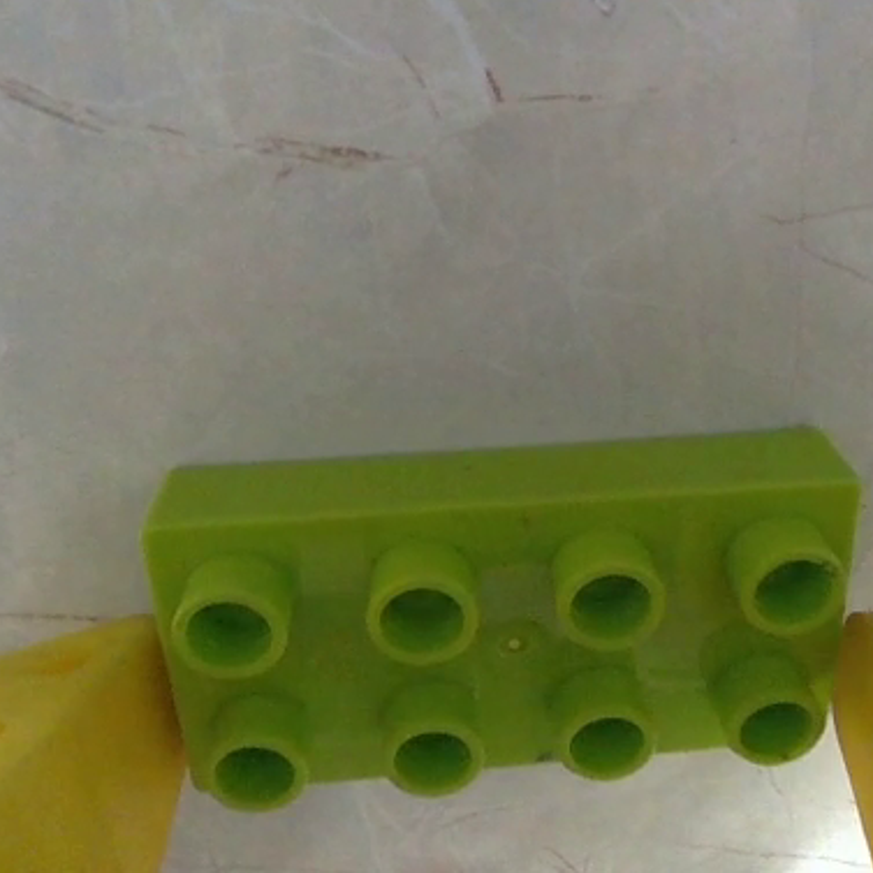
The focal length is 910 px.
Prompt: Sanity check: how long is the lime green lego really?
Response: Probably 0.060 metres.

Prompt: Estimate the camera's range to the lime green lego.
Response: Roughly 0.082 metres from the viewpoint.

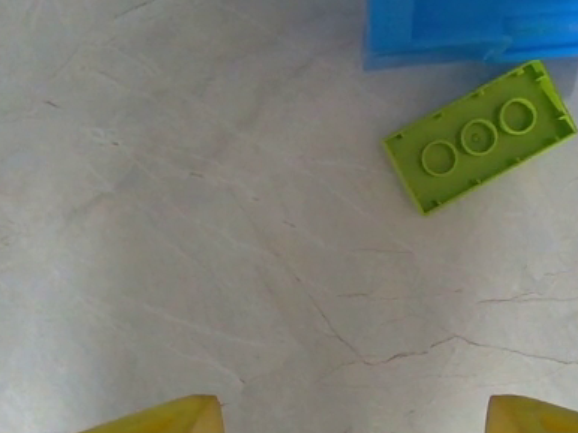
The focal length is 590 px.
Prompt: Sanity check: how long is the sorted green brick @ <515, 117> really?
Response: Probably 0.064 metres.

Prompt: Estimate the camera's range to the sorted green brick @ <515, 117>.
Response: Roughly 0.214 metres from the viewpoint.

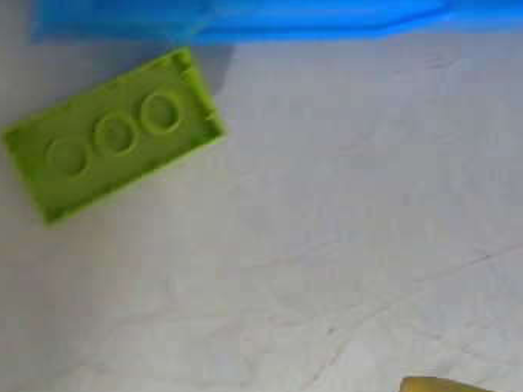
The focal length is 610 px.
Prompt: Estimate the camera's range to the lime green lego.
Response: Roughly 0.186 metres from the viewpoint.

